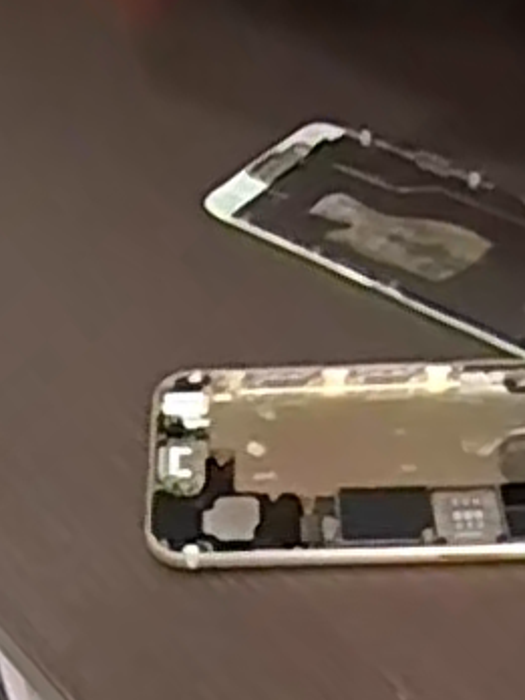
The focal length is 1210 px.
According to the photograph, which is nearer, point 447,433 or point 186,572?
point 186,572

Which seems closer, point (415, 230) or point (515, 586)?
point (515, 586)

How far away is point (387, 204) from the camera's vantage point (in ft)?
1.289

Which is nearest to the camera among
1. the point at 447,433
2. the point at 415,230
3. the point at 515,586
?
the point at 515,586

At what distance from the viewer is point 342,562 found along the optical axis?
11.30 inches

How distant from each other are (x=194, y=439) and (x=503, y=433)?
0.082 metres

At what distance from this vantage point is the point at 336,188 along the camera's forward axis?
1.314 ft

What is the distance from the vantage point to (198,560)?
11.34 inches

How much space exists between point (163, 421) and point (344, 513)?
2.26 inches

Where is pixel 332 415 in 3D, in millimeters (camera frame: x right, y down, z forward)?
(19, 18, 329)

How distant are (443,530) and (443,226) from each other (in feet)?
0.410

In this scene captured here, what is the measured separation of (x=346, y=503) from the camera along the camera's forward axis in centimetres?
30.0

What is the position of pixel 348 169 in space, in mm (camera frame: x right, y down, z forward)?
(28, -58, 410)

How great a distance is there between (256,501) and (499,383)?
3.15 inches

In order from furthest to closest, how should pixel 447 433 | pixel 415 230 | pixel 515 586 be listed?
1. pixel 415 230
2. pixel 447 433
3. pixel 515 586

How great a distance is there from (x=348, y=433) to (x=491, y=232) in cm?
9.7

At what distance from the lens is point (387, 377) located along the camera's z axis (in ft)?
1.098

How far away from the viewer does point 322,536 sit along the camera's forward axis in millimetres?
291

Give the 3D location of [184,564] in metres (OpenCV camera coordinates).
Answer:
(-0.019, 0.052, 0.287)

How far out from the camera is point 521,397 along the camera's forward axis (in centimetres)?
33.2

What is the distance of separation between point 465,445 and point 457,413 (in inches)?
0.49

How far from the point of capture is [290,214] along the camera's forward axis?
39.3cm

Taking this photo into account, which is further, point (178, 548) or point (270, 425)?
point (270, 425)
